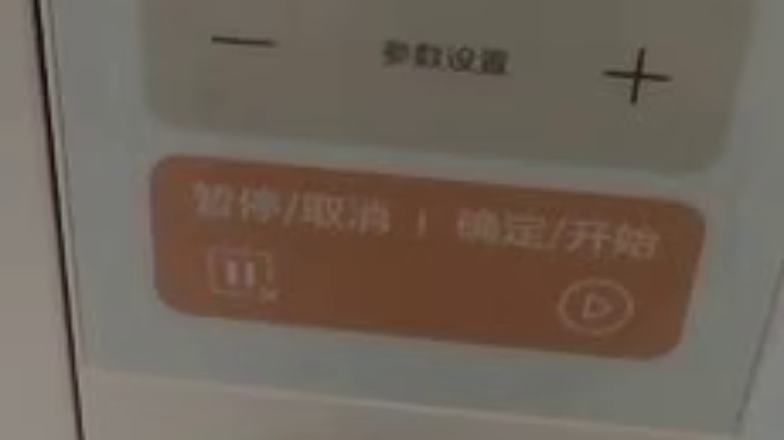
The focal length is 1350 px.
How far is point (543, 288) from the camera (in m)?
0.145
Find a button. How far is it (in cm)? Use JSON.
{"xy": [492, 59], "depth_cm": 13.0}
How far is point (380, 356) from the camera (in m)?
0.153
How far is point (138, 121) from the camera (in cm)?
13.9
